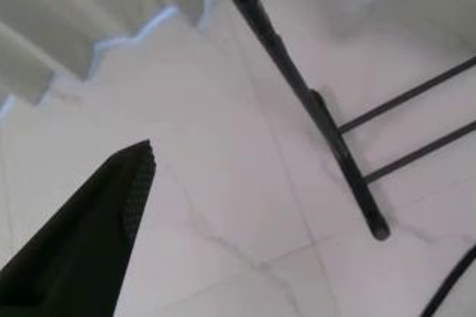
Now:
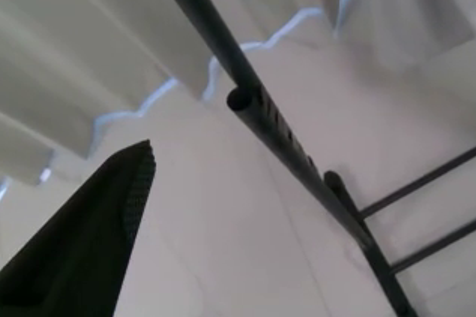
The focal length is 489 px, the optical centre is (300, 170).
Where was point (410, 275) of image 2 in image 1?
[381, 185]
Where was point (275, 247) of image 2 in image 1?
[258, 161]
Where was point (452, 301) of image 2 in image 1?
[420, 210]
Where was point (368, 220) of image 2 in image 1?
[345, 135]
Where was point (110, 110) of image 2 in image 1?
[110, 36]
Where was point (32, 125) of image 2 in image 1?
[33, 40]
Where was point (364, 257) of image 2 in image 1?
[339, 168]
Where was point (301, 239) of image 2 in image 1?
[283, 154]
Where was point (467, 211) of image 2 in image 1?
[439, 129]
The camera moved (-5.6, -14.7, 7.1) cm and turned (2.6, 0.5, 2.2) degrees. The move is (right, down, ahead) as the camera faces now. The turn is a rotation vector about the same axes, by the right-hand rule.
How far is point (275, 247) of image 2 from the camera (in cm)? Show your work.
Match in image 1: (258, 161)
Lens distortion: small
With the camera's turn undone = (258, 161) rotated by (-2.6, -0.5, -2.2) degrees = (254, 185)
Disparity in y = 185 - 247 = -62 px
Pixels from centre = 185 - 170 = 15 px
Depth = (focal length * move down - pixels from centre * move ahead) / disparity = (489 * (-14.7) - 15 * 7.1) / (-62) = (-7188.3 - 106.5) / (-62) = -7294.8 / (-62) = 117.7 cm
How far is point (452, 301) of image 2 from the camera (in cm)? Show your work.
Match in image 1: (420, 210)
Lens distortion: small
With the camera's turn undone = (420, 210) rotated by (-2.6, -0.5, -2.2) degrees = (418, 228)
Disparity in y = 228 - 301 = -73 px
Pixels from centre = 228 - 170 = 58 px
Depth = (focal length * move down - pixels from centre * move ahead) / disparity = (489 * (-14.7) - 58 * 7.1) / (-73) = (-7188.3 - 411.8) / (-73) = -7600.1 / (-73) = 104.1 cm
